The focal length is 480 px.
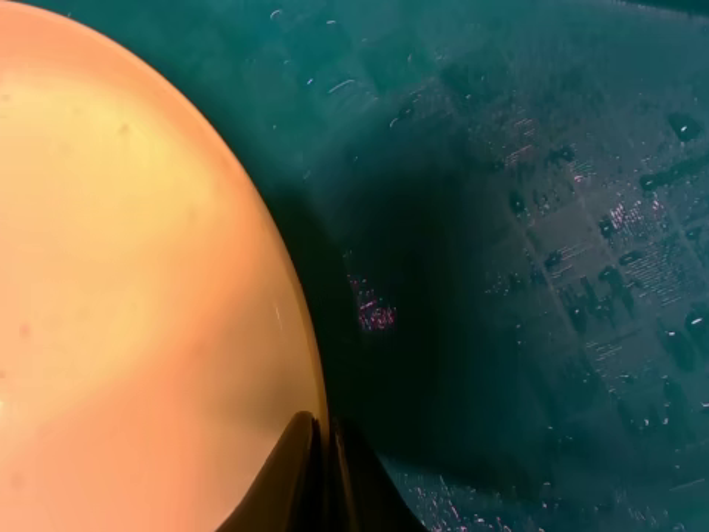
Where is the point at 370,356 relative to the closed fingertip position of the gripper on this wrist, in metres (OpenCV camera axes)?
(0.010, -0.014, 0.012)

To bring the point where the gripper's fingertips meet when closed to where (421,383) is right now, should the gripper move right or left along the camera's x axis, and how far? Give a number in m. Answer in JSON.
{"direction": "right", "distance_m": 0.021}

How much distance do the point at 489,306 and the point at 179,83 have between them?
8.9 cm

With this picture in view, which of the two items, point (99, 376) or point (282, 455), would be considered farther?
point (99, 376)

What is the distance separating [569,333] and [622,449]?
0.082 ft

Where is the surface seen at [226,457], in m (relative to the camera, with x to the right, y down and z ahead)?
(-0.029, 0.043, 0.106)

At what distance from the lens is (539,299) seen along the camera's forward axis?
0.328 ft

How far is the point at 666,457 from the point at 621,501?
12mm

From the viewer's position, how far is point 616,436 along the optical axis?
0.10 metres

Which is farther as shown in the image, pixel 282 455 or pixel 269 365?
pixel 269 365

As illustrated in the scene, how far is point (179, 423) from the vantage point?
107mm

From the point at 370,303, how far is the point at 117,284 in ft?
0.19

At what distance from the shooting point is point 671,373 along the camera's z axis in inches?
3.78

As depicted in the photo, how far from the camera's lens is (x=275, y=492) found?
0.06 meters

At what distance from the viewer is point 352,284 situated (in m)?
0.11

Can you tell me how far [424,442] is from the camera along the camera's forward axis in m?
0.10

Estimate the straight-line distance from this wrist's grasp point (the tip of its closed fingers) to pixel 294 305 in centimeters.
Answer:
2.9

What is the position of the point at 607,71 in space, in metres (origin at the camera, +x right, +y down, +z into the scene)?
(0.049, -0.038, 0.097)

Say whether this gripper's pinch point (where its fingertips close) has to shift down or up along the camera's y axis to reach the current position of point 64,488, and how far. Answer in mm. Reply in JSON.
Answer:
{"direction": "down", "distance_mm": 20}

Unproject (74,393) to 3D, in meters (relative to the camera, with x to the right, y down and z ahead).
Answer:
(-0.068, 0.031, 0.111)

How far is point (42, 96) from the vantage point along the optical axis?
0.361 feet

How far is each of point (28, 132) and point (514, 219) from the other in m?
0.12

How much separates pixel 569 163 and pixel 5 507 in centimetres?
15.4

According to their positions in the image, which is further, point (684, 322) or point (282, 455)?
point (684, 322)

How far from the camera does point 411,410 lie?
0.345 feet
